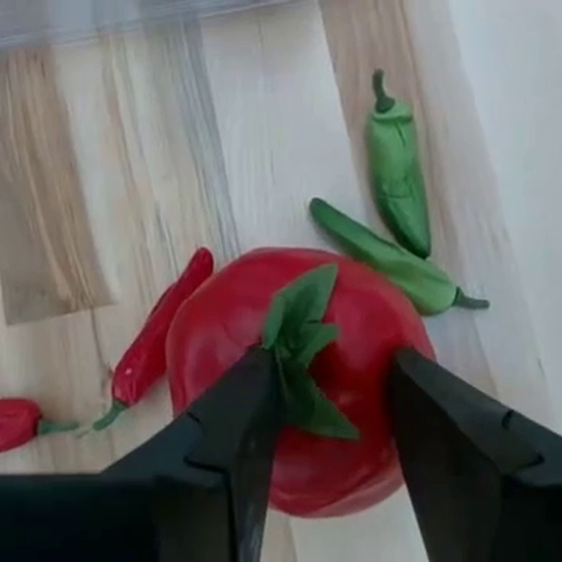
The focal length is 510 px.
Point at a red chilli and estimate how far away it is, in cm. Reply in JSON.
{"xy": [139, 372], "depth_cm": 15.6}
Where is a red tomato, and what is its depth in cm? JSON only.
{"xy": [336, 475], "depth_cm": 10.2}
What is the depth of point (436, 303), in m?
0.149
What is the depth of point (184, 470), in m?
0.059
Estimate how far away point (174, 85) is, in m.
0.174
